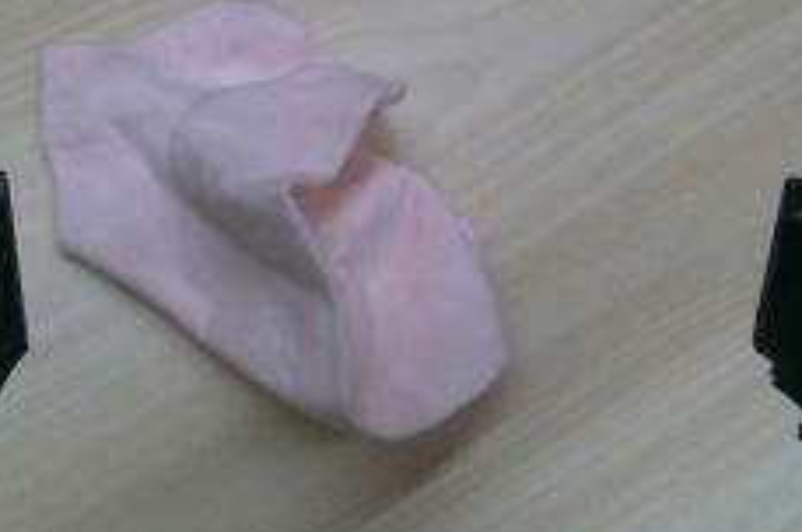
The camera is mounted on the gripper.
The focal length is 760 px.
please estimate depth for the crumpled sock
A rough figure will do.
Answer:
0.16 m.
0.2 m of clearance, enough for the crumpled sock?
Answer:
Yep.
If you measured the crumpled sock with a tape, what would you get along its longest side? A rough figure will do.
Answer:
0.14 m.
